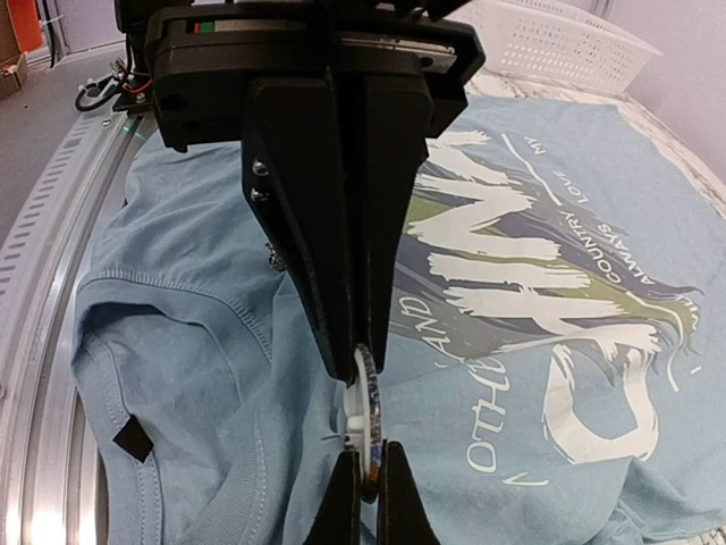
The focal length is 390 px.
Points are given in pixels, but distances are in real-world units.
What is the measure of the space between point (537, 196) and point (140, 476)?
1.035 ft

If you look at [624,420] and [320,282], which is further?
[624,420]

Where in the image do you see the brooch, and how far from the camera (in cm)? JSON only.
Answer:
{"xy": [370, 411], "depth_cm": 9.3}

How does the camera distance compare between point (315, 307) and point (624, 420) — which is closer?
point (315, 307)

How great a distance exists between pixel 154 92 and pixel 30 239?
9.50 inches

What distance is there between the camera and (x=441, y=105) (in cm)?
12.3

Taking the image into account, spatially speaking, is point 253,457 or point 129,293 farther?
point 129,293

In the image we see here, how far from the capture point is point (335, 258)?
9.4 cm

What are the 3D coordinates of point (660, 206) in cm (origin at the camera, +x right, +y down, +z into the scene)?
(31.1, -6.5, 30.8)

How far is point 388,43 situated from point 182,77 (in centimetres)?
5.6

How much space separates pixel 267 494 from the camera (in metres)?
0.129

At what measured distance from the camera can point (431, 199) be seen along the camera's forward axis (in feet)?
0.878

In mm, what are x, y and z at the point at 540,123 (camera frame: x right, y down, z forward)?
(206, -161, 377)

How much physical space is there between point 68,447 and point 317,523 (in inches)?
6.25

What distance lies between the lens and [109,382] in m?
0.152

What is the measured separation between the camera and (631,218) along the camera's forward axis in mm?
285

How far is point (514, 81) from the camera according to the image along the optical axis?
458mm

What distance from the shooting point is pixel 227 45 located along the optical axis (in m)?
0.080
